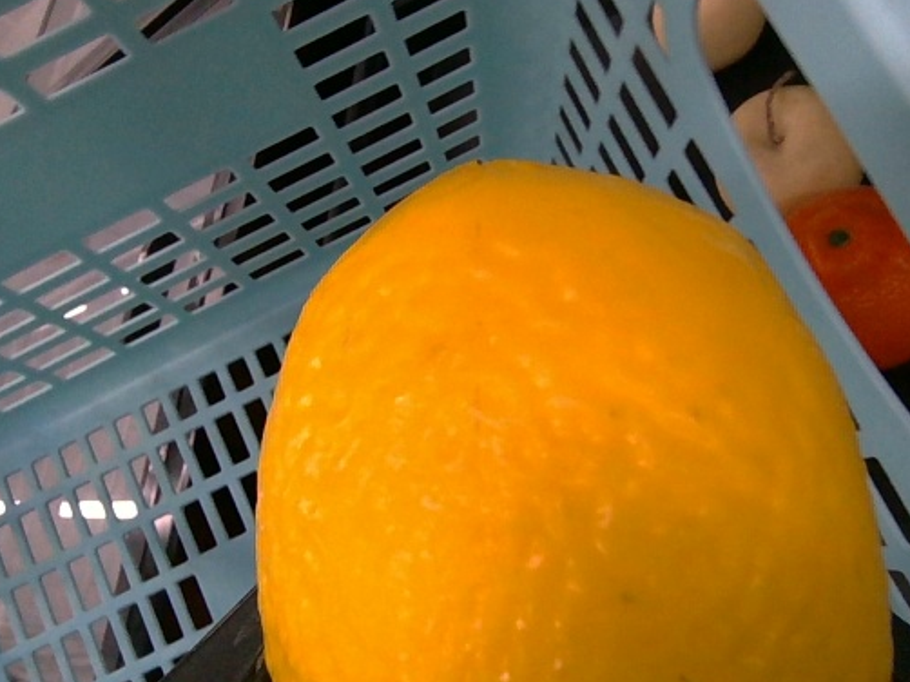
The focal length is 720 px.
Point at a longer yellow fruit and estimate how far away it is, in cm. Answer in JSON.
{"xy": [573, 574], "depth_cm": 5.6}
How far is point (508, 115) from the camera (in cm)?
26.0
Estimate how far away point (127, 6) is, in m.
0.162
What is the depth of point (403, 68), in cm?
22.2
